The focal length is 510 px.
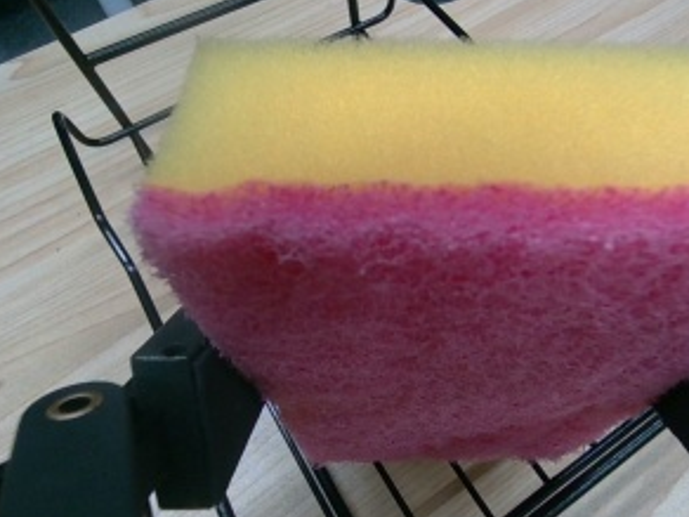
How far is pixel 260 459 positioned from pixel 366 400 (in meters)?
0.120

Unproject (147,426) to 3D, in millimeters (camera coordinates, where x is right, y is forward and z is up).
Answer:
(-26, 72, -23)

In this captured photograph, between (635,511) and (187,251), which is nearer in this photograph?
(187,251)

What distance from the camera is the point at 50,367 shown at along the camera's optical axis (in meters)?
0.206

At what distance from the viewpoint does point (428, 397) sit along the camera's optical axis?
2.79 inches

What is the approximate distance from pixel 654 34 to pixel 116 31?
0.290m

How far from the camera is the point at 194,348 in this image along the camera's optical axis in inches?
2.83

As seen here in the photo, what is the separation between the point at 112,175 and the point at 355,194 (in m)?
0.238

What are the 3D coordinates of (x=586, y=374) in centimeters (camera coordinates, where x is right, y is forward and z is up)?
(3.1, 6.2, -1.5)

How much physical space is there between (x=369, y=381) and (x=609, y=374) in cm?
3.1

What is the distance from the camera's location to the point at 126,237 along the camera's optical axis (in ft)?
0.759

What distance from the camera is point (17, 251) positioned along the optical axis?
234mm

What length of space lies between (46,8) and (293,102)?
0.168m

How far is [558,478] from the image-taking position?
0.412 feet

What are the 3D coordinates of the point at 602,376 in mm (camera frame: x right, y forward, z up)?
(34, 63, -15)

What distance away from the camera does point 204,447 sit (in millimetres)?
73

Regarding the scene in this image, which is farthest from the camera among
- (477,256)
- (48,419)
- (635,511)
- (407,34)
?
(407,34)

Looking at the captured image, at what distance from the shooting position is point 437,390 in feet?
0.223

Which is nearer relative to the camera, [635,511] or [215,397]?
[215,397]

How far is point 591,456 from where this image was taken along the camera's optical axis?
0.411ft

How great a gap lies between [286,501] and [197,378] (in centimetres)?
11.9

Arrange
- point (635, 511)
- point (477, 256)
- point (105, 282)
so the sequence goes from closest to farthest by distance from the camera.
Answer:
point (477, 256) < point (635, 511) < point (105, 282)

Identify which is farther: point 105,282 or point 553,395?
point 105,282
